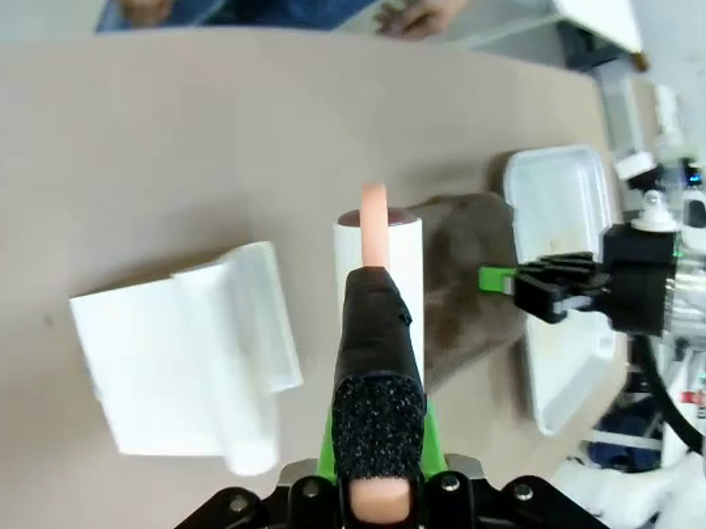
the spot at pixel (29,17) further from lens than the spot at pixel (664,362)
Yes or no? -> no
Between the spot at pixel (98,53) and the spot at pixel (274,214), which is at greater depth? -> the spot at pixel (274,214)
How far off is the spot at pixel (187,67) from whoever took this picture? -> 29.6 cm
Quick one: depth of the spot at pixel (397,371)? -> 10.6 cm
